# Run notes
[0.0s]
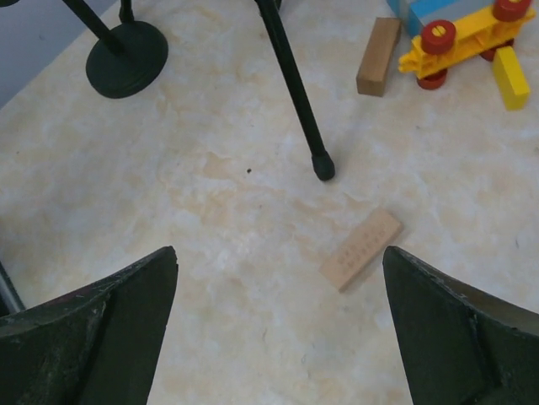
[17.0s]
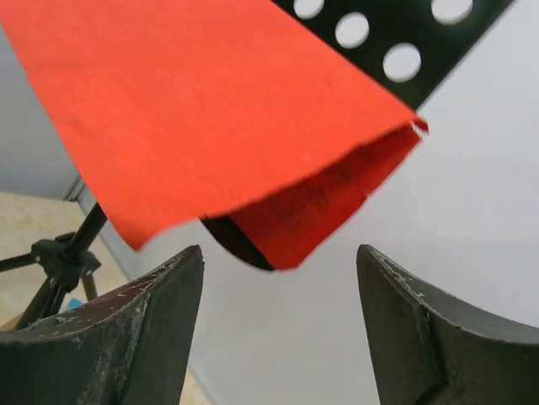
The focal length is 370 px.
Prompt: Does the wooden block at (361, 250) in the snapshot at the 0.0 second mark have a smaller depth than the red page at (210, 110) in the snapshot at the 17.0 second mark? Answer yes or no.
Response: No.

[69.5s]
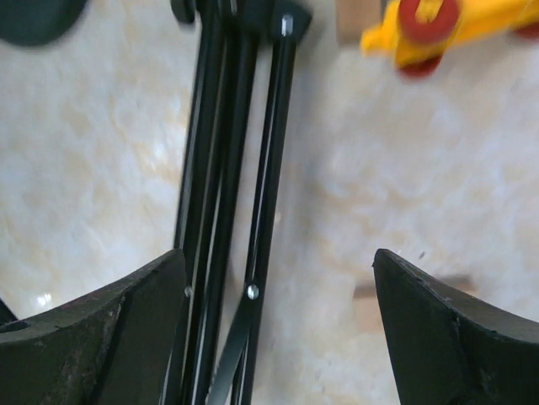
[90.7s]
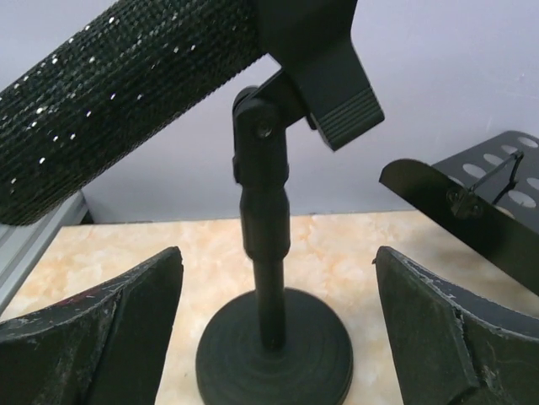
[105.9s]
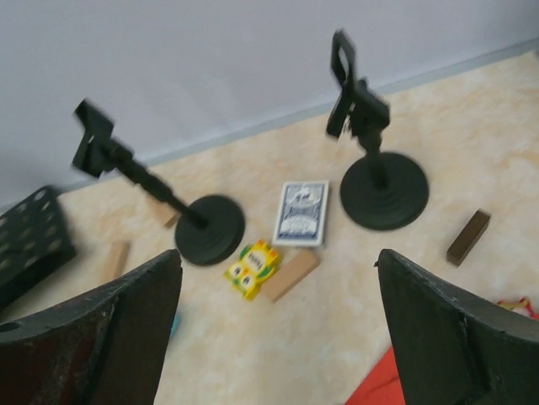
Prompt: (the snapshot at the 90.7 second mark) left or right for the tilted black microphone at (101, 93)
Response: left

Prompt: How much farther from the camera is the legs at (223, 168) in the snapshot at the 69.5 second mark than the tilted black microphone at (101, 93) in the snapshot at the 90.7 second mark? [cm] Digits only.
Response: 9.3

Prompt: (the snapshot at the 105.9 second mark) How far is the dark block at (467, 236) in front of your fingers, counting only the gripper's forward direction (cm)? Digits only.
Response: 13.9

